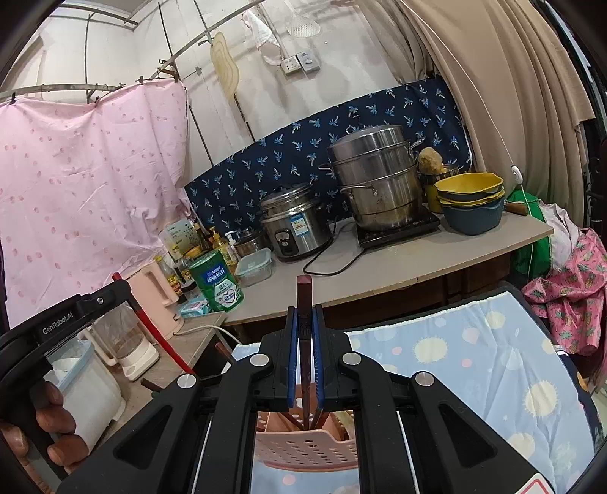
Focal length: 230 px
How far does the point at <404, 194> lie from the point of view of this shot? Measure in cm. 66.6 cm
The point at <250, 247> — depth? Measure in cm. 105.8 cm
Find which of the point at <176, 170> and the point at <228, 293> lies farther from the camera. the point at <176, 170>
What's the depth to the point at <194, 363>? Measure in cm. 50.0 cm
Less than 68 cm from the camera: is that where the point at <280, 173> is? no
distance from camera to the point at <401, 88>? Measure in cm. 78.7 cm
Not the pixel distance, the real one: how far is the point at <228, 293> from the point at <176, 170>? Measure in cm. 79.8 cm
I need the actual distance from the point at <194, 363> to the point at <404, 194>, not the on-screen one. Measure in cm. 76.4 cm
